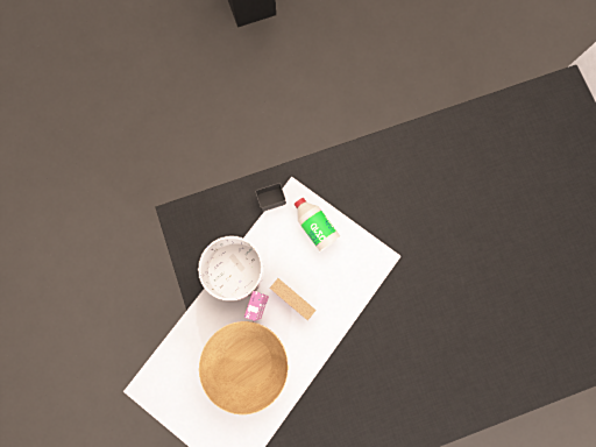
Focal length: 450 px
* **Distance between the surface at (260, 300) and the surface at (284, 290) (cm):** 13.6
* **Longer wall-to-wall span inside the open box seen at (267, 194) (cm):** 6.1
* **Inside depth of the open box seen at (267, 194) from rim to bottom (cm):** 4.0
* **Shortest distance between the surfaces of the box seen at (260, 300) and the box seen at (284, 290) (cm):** 1.5
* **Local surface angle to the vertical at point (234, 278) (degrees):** 90
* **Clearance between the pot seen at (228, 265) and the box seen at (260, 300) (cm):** 0.8
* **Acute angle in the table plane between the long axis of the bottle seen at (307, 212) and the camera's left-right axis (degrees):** 55
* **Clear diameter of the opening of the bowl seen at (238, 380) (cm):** 19.0
